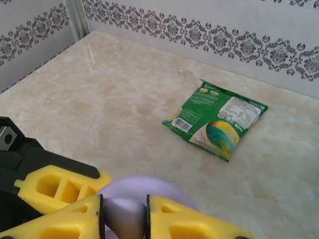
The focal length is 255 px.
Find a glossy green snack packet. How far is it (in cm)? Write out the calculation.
Pixel: (216, 119)
Opposite edges: (190, 96), (242, 136)
Span in the image = sqrt((242 - 190)^2 + (136 - 96)^2) = 66 px
True span: about 12.5 cm
Depth = focal length * true span / span in the image = 255 * 12.5 / 66 = 48.3 cm
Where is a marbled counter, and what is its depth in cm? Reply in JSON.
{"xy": [111, 85], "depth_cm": 60.8}
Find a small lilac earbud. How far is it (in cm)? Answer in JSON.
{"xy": [123, 230], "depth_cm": 8.9}
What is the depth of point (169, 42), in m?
0.647
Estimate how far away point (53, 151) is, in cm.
49.5
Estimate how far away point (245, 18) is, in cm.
48.6
